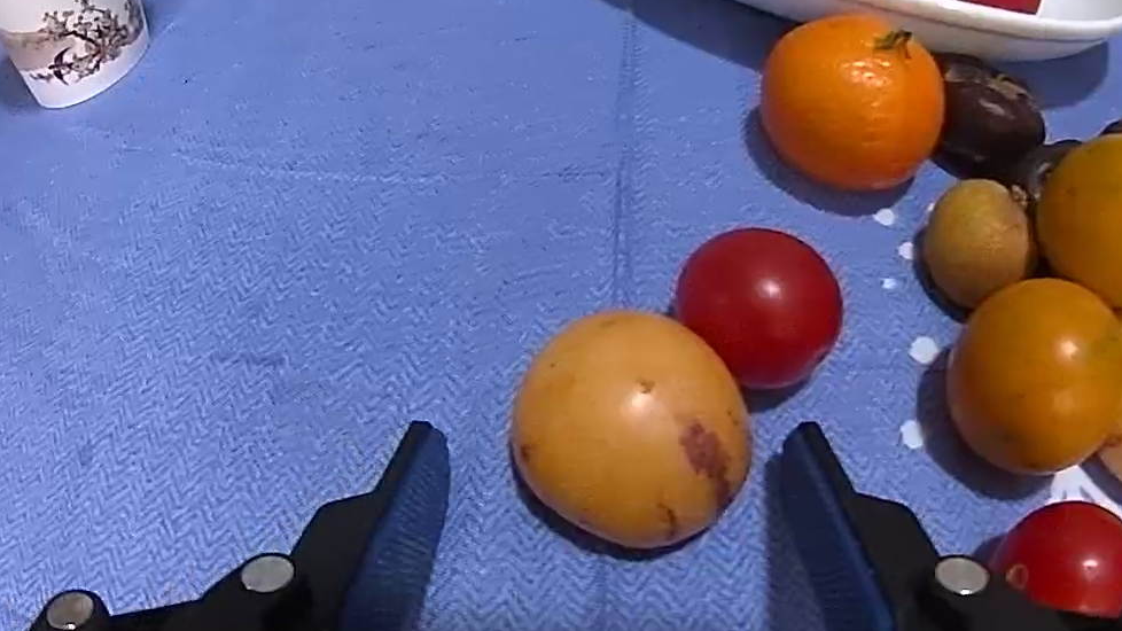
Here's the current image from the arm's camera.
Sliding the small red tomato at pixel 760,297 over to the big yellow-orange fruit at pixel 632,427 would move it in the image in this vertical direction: down.
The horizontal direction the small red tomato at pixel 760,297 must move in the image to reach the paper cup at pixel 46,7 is left.
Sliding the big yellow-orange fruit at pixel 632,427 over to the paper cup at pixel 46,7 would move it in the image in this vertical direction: up.
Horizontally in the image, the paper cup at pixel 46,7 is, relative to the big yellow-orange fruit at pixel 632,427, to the left.
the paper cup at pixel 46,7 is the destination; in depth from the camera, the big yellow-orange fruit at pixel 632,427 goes farther
